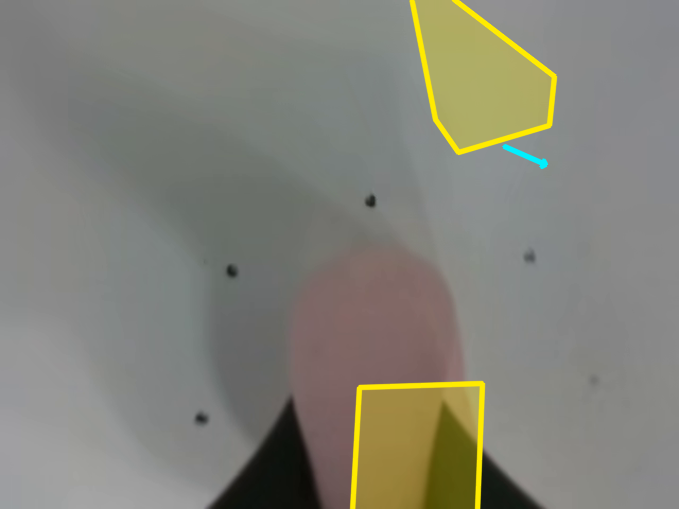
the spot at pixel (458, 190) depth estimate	13.6 cm
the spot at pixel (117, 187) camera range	13.5 cm
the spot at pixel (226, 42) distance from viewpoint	12.6 cm
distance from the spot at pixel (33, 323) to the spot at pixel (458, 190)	9.8 cm
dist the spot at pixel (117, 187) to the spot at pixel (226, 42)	3.7 cm
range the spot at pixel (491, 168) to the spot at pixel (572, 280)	3.2 cm
